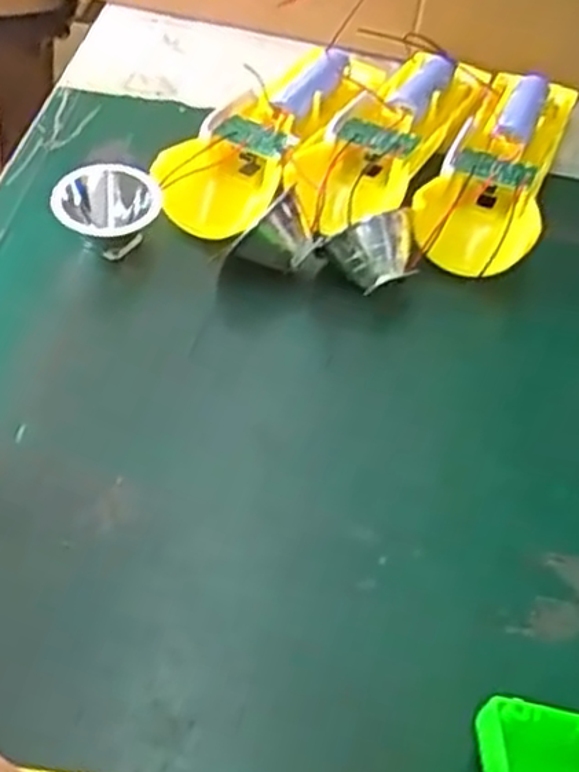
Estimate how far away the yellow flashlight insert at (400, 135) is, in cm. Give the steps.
Endpoints: (312, 235), (486, 72)
Actual size ≈ 11.3 cm
Size in pixels = √((486 - 312)² + (235 - 72)²) = 238 px
Focal length ≈ 970 px
Distance from the camera = focal length · actual size / size in pixels = 970 · 11.3 / 238 = 46.1 cm
